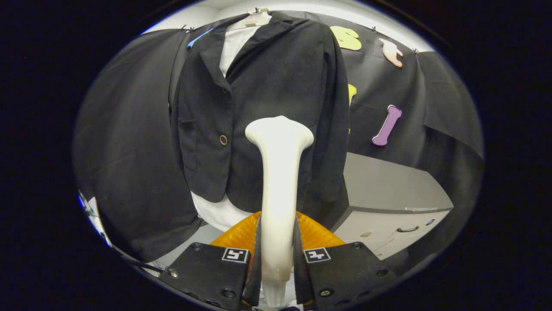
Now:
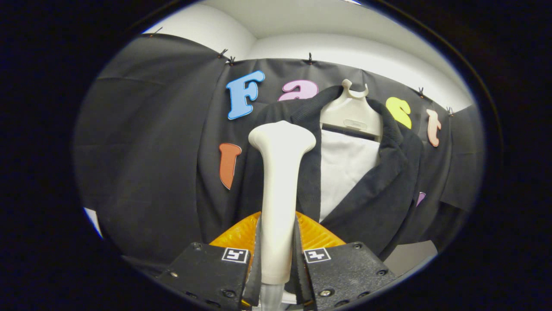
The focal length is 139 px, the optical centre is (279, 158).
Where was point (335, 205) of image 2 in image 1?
[232, 62]
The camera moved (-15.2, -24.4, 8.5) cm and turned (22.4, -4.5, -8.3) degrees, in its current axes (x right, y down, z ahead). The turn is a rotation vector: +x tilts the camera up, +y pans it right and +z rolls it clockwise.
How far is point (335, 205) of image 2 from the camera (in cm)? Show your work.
Match in image 1: (232, 62)
Lens distortion: too large to triangulate
Depth by eye ≈ 21.9 cm
